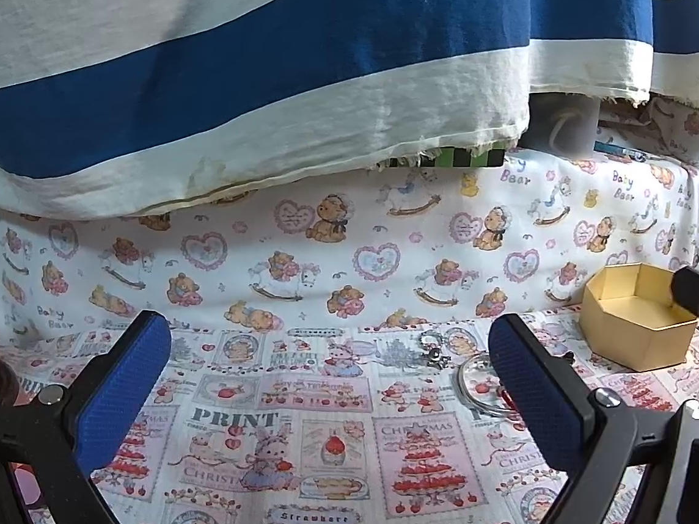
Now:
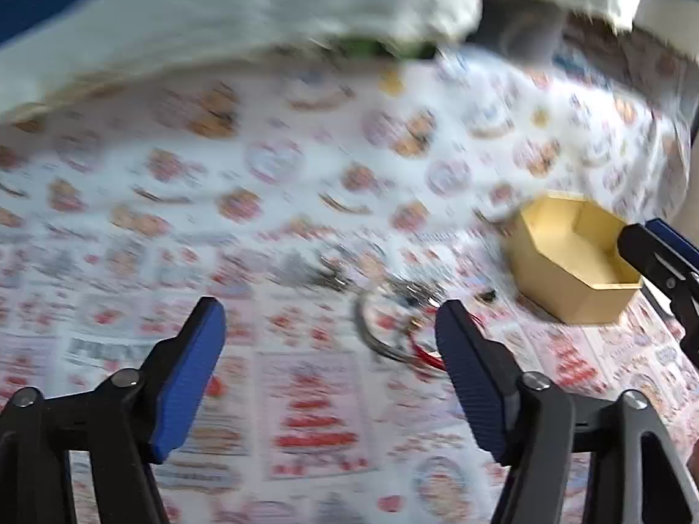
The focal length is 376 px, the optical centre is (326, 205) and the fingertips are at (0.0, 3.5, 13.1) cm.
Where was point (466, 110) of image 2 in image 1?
[530, 203]
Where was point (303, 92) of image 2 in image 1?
[399, 200]
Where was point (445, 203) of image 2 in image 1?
[521, 289]
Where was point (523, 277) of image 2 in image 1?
[595, 340]
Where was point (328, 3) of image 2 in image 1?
[428, 123]
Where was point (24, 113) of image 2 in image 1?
[162, 209]
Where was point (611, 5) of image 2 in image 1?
[628, 85]
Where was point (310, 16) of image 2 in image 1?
[415, 134]
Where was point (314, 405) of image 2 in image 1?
[426, 456]
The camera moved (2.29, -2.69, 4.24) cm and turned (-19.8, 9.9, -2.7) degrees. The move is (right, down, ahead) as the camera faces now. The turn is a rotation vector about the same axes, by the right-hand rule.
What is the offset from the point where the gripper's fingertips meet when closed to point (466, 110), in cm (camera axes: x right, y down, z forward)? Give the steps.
In image 1: (530, 203)
Lens distortion: too large to triangulate
Depth ≈ 24.2 cm
Right of the camera ≈ 9.7 cm
Down from the camera ≈ -6.6 cm
From the fingertips = (right, down, depth) - fingertips = (9.7, -6.6, 24.2) - (0.0, 3.5, 13.1) = (9.7, -10.1, 11.1) cm
Would closing now pinch that exact spot? no
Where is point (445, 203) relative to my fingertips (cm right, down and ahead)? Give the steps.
In image 1: (521, 289)
Lens distortion: too large to triangulate
Depth ≈ 28.7 cm
Right of the camera ≈ 9.4 cm
Down from the camera ≈ -0.1 cm
From the fingertips = (right, down, depth) - fingertips = (9.4, -0.1, 28.7) - (0.0, 3.5, 13.1) = (9.4, -3.6, 15.6) cm
Would closing now pinch that exact spot? no
